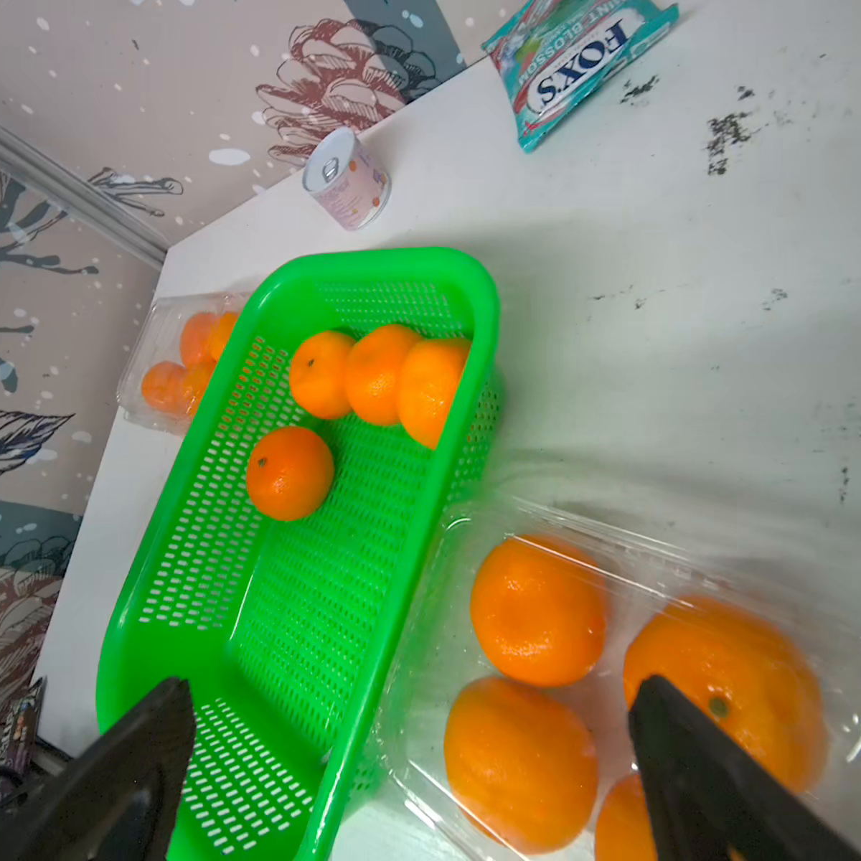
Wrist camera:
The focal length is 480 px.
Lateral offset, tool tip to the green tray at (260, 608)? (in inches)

left by 5.5 in

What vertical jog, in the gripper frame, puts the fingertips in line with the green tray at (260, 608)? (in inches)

down by 9.7 in

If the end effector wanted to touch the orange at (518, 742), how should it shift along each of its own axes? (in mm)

right by 48 mm / down by 133 mm / forward by 75 mm

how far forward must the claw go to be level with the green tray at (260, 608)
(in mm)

~258 mm

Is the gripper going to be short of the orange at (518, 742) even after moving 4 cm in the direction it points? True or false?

true

